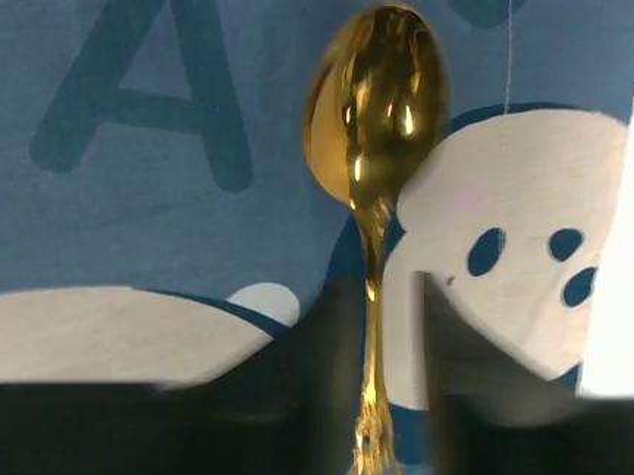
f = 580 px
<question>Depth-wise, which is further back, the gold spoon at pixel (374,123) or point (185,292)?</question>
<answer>Point (185,292).</answer>
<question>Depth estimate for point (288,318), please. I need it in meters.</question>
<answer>Approximately 0.182 m.</answer>
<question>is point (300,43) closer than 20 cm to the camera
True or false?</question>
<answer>True.</answer>
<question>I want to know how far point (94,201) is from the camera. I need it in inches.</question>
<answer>Approximately 5.7 in.</answer>
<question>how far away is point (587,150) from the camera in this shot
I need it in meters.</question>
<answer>Approximately 0.183 m.</answer>
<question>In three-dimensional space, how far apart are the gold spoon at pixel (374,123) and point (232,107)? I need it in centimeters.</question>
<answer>Approximately 3.8 cm.</answer>
